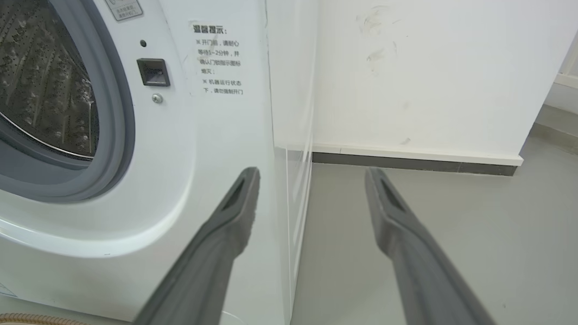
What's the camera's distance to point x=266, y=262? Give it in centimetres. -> approximately 31.9 centimetres
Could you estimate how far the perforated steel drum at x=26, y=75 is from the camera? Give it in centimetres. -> approximately 53.1 centimetres
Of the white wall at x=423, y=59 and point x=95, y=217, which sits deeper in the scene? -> the white wall at x=423, y=59
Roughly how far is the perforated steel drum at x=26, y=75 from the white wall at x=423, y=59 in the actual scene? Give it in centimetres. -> approximately 90.7 centimetres
